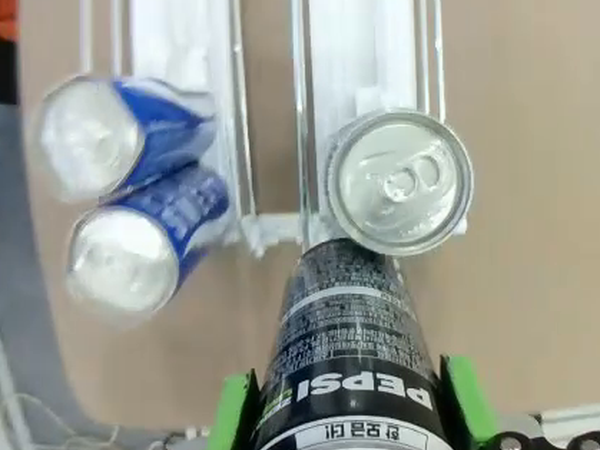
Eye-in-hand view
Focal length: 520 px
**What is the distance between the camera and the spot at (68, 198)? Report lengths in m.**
The spot at (68, 198) sits 0.206 m from the camera.

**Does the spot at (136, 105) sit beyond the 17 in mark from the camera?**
no

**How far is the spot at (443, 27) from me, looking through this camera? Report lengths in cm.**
The spot at (443, 27) has a depth from the camera of 30.9 cm.

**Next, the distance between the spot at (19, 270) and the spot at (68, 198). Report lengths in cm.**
Taking depth into account, the spot at (19, 270) and the spot at (68, 198) are 136.0 cm apart.

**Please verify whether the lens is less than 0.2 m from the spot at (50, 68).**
no

